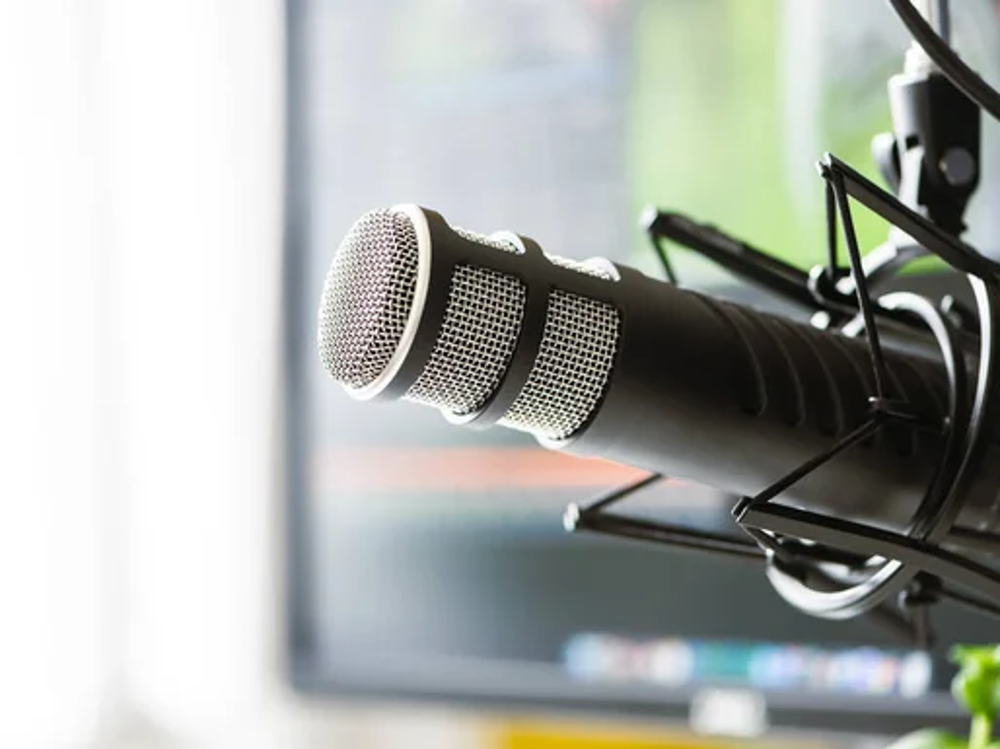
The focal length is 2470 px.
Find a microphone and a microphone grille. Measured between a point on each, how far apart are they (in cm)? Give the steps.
Microphone: pixel (662, 380), depth ≈ 62.0 cm
Microphone grille: pixel (368, 298), depth ≈ 59.0 cm
Difference across the image ≈ 7.4 cm
Depth difference = 62.0 − 59.0 = 3.0 cm
Distance = √(difference across the image² + depth difference²) = √(7.4² + 3.0²) = 8.0 cm
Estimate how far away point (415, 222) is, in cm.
58.5
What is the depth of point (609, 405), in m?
0.617
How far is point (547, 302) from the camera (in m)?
0.600
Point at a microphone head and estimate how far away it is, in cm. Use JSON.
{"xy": [465, 325], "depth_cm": 58.4}
